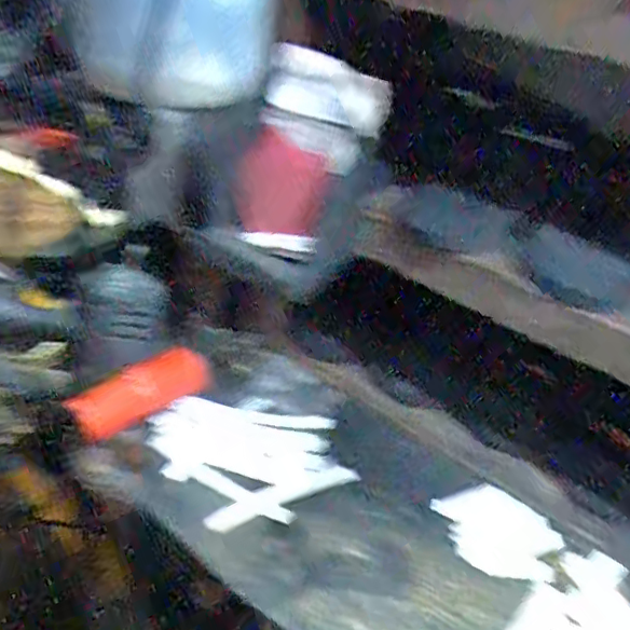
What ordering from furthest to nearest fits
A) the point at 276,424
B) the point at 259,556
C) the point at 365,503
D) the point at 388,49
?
the point at 276,424, the point at 365,503, the point at 259,556, the point at 388,49

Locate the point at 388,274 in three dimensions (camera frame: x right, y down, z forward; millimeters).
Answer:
(72, -40, 596)

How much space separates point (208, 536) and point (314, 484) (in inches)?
3.96

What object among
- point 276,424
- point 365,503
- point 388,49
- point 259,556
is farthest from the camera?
point 276,424

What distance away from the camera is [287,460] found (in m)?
0.56

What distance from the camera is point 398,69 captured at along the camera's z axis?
0.45 metres

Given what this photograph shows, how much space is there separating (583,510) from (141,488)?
38.9cm

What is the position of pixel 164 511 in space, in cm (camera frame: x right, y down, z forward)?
(-12.8, 16.7, 51.7)

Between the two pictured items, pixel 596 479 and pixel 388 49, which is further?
pixel 596 479

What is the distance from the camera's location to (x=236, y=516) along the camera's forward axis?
0.51 metres

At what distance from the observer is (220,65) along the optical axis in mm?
439

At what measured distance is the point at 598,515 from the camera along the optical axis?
0.54 meters

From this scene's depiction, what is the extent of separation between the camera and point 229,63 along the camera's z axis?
44.4cm

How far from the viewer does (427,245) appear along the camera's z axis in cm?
57.4

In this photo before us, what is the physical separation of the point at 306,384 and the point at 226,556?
21.3 centimetres

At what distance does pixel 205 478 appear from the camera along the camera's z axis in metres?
0.53

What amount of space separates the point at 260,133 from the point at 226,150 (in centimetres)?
3.5

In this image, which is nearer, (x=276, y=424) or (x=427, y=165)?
(x=427, y=165)

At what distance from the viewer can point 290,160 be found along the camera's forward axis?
573mm

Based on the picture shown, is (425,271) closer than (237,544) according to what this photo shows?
No

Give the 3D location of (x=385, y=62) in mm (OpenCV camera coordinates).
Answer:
(51, -183, 441)

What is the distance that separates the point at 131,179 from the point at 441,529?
0.41 meters

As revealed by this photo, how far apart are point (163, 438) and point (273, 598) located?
0.576ft
